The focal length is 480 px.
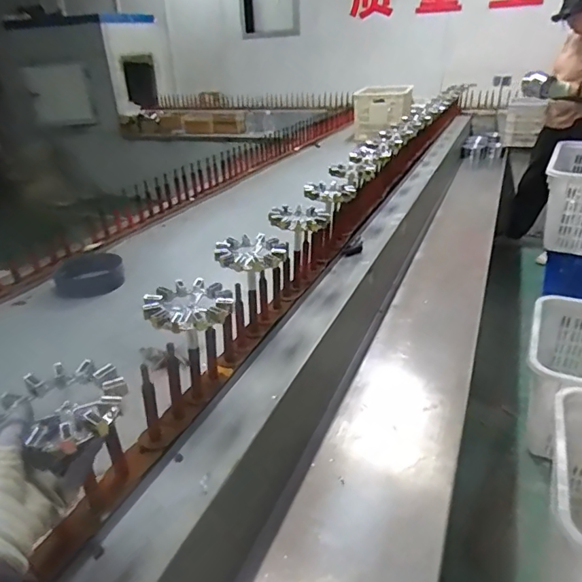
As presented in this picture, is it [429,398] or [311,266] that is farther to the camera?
[311,266]

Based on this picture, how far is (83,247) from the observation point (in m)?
1.37

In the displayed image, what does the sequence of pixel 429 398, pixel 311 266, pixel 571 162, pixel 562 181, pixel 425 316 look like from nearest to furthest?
1. pixel 429 398
2. pixel 311 266
3. pixel 425 316
4. pixel 562 181
5. pixel 571 162

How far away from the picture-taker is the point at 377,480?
842 mm

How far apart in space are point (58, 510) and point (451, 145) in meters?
2.47

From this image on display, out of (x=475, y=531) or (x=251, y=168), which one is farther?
(x=251, y=168)

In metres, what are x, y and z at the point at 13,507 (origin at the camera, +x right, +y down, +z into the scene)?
(-0.231, 0.180, 0.397)

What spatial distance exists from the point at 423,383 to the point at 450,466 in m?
0.24

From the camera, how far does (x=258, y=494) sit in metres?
0.79

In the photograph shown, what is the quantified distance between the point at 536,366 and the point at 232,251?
1135 millimetres

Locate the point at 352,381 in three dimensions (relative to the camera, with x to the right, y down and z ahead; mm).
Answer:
(139, 204, 1079)

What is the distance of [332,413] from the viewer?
3.211 feet

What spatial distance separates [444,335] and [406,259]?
466mm

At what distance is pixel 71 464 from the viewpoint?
46.3 centimetres

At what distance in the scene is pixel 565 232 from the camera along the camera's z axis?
7.077ft

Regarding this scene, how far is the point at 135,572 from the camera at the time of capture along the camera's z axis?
526 mm

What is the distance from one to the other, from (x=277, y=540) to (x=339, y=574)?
0.359 feet

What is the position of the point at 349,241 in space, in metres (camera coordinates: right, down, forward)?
(0.163, -0.138, 1.332)

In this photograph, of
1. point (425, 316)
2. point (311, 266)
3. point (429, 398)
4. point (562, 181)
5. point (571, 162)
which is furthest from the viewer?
point (571, 162)

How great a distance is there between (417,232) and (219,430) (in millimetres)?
1339

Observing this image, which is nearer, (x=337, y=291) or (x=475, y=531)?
(x=337, y=291)

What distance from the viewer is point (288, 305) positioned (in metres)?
1.02

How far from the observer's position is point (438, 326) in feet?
4.18
